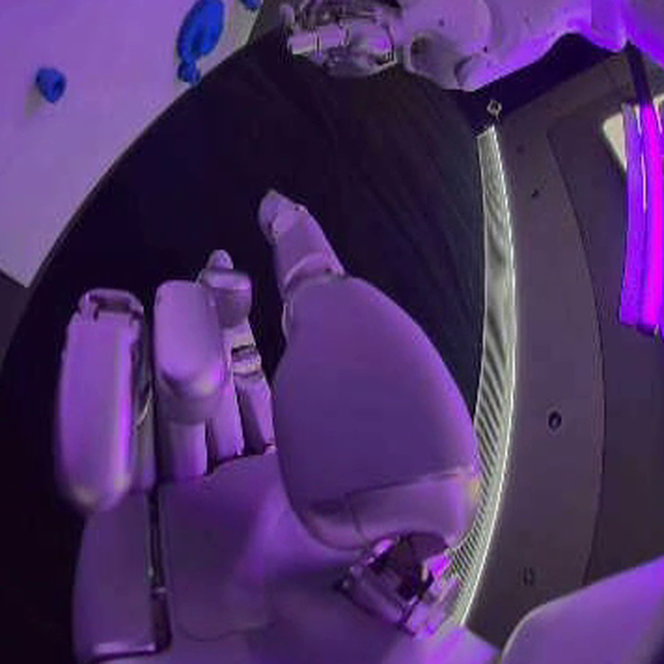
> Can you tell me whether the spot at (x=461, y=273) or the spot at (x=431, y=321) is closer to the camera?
The spot at (x=431, y=321)
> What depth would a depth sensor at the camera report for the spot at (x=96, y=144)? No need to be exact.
Roughly 12 cm
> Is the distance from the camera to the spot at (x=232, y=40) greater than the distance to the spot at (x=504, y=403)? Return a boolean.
False
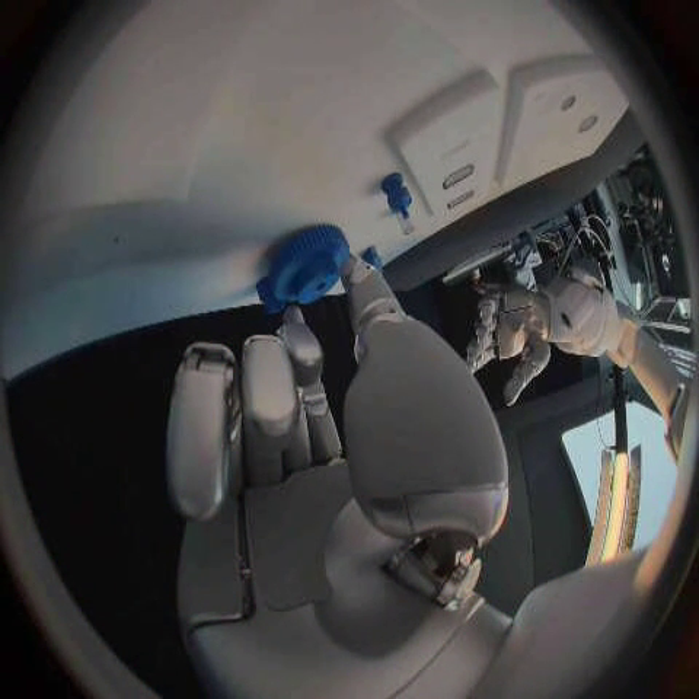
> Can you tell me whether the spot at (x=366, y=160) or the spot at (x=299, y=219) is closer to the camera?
The spot at (x=366, y=160)
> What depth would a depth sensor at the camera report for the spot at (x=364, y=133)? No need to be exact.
Roughly 6 cm
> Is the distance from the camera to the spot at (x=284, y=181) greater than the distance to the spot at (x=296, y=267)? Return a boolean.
False
